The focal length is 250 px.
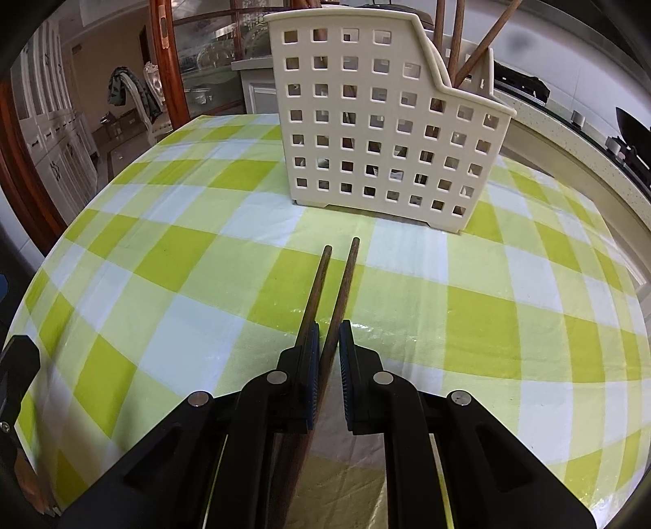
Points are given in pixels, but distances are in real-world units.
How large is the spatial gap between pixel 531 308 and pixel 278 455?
184 mm

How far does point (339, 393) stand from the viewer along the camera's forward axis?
0.364 ft

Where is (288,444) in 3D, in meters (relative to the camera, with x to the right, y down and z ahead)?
(-0.018, 0.082, 0.096)

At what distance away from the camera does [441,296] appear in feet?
0.475

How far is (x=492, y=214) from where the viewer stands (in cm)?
19.8

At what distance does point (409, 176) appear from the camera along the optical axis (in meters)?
0.152

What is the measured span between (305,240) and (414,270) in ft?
0.253

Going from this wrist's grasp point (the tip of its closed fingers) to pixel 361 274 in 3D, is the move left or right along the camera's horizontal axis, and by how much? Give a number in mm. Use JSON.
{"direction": "right", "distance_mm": 20}

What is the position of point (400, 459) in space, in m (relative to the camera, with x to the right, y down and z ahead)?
(0.018, 0.046, 0.046)

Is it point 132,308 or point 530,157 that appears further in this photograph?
point 530,157

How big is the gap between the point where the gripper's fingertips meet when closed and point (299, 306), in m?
0.026

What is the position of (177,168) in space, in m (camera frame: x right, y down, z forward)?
(-0.192, -0.129, 0.261)

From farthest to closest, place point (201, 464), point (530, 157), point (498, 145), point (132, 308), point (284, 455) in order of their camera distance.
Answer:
point (530, 157) > point (132, 308) > point (498, 145) > point (284, 455) > point (201, 464)

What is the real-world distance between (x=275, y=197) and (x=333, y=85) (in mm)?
112

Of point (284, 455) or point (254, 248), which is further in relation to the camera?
point (254, 248)

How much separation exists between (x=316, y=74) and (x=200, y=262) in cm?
14.5

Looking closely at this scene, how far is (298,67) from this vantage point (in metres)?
0.110

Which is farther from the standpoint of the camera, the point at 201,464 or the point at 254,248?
the point at 254,248

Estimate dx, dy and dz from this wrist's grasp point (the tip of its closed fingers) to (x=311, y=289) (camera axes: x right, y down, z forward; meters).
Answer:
(-0.010, -0.025, 0.020)

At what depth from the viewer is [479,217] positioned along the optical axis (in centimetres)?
19.4

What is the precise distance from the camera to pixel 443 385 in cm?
11.1

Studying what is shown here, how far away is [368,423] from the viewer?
66 millimetres

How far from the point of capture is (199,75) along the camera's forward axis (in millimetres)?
922

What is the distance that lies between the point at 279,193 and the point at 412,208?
0.369 feet

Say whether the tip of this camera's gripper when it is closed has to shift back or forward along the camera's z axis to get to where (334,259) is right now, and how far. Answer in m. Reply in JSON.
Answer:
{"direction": "forward", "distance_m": 0.034}

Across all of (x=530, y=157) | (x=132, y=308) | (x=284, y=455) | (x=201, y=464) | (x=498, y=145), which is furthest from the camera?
(x=530, y=157)

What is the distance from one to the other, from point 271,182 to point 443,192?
0.152 metres
